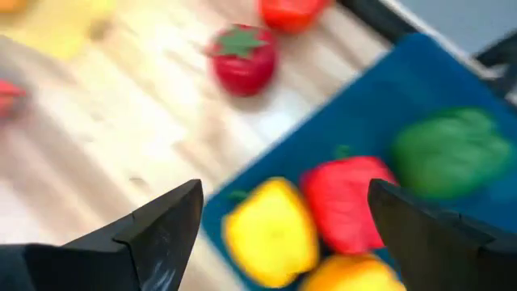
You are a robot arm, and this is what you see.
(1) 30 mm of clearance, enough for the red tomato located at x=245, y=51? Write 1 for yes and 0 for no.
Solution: 0
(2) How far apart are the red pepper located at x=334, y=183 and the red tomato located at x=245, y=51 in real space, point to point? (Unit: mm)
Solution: 133
